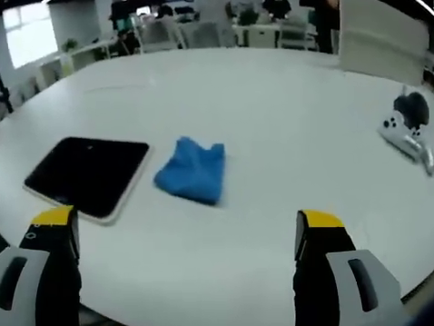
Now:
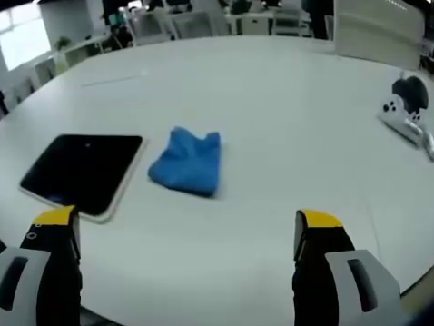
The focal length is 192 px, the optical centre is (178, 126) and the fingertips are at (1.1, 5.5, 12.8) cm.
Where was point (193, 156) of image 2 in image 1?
[198, 165]
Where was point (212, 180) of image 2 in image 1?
[215, 189]
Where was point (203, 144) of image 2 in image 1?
[208, 155]
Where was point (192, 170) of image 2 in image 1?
[196, 179]
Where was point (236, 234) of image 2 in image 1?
[237, 241]
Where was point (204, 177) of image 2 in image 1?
[208, 186]
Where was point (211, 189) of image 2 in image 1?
[214, 198]
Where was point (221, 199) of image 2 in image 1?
[225, 208]
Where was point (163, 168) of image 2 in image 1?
[169, 175]
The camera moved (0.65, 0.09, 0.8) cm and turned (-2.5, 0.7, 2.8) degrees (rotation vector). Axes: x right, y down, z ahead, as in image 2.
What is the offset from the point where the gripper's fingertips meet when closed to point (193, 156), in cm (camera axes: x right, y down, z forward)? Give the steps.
In image 1: (198, 165)
Lens distortion: small
Corrected for the turn = (198, 165) rotated by (2.5, -0.7, -2.8) degrees = (197, 155)
Disparity in x = 197 - 193 = 4 px, too small to triangulate
Estimated depth ≈ 24.7 cm
Right of the camera = (x - centre x) × depth / focal length = (193 - 178) × 24.7 / 192 = 1.9 cm
Down from the camera = (y - centre y) × depth / focal length = (156 - 126) × 24.7 / 192 = 3.9 cm
From the fingertips = (right, down, depth) - fingertips = (1.9, 3.9, 24.7) - (1.1, 5.5, 12.8) = (0.8, -1.6, 11.9) cm
Between the fingers? no
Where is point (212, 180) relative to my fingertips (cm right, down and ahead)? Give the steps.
In image 1: (215, 189)
Lens distortion: small
Corrected for the turn = (215, 189) rotated by (2.5, -0.7, -2.8) degrees = (215, 178)
Disparity in x = 215 - 212 = 3 px, too small to triangulate
Estimated depth ≈ 20.7 cm
Right of the camera ≈ 3.7 cm
Down from the camera ≈ 6.0 cm
From the fingertips = (right, down, depth) - fingertips = (3.7, 6.0, 20.7) - (1.1, 5.5, 12.8) = (2.6, 0.5, 7.9) cm
Between the fingers? no
